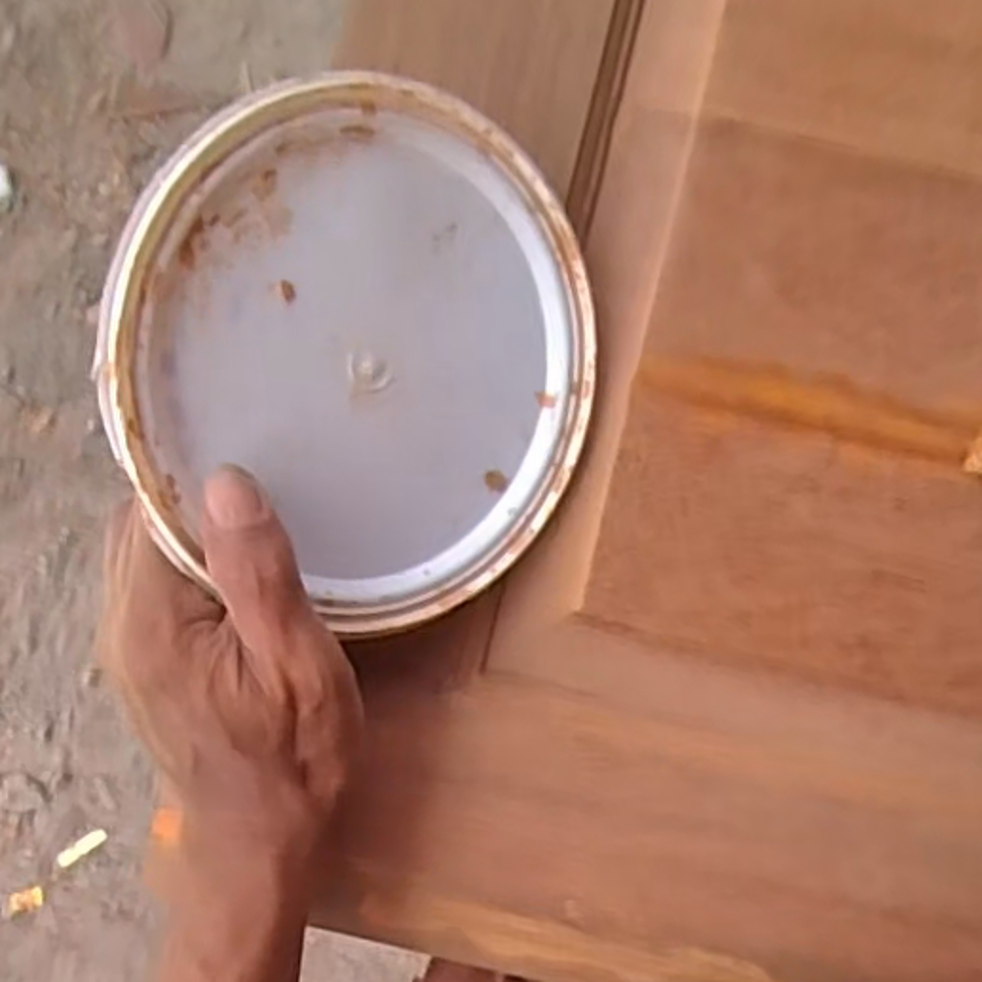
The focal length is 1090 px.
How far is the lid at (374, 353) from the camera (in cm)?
36.2
